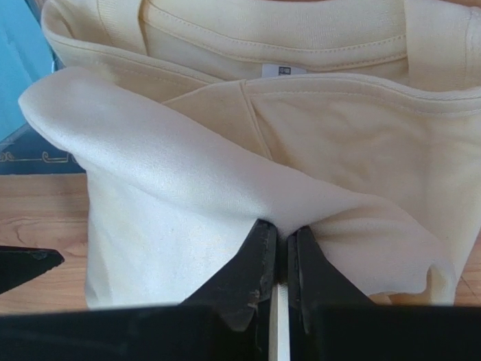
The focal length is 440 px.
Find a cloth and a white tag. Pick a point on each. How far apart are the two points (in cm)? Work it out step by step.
Cloth: pixel (355, 148), depth ~ 20.8 cm
White tag: pixel (272, 69), depth ~ 21.9 cm
Difference across the image ~ 5.6 cm
Depth difference = 21.9 - 20.8 = 1.1 cm
Total distance = sqrt(difference across the image**2 + depth difference**2) = sqrt(5.6**2 + 1.1**2) = 5.7 cm
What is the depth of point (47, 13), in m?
0.22
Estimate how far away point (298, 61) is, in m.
0.21
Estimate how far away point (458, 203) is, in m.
0.20
